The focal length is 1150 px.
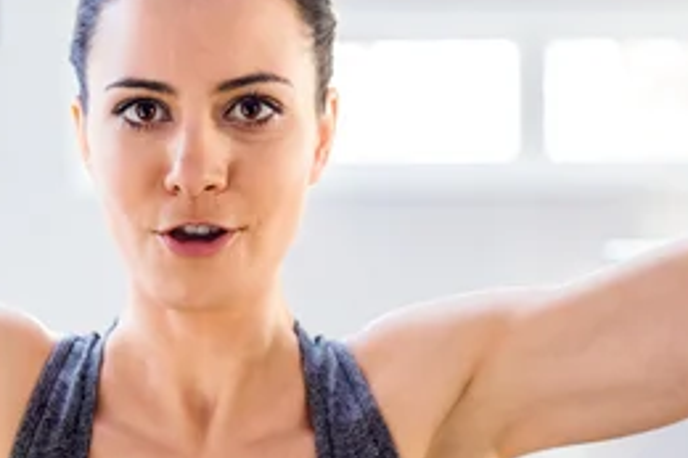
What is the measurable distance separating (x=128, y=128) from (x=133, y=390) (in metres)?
0.22

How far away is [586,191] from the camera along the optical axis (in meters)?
4.49

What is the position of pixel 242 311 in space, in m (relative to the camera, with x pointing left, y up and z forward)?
(0.08, -0.06, 0.84)

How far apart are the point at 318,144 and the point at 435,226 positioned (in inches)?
143

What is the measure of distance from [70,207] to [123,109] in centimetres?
362

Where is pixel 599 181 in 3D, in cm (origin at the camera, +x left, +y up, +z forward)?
(-94, 17, 447)

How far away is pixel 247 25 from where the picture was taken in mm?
758

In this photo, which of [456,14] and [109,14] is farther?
[456,14]

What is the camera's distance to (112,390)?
2.79 ft

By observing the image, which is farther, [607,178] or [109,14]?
[607,178]

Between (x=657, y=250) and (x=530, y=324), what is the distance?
0.10m

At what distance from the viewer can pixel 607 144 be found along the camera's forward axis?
14.9ft

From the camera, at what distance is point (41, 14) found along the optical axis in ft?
13.8

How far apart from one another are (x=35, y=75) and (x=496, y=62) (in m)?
1.72

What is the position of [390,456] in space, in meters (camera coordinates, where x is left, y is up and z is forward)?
(-0.03, -0.16, 0.83)

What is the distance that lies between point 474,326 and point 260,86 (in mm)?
251

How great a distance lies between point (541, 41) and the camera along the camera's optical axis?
4.44 metres

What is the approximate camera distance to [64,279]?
425cm

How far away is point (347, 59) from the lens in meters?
4.38

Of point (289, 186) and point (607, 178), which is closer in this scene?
point (289, 186)

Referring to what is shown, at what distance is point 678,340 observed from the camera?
30.6 inches
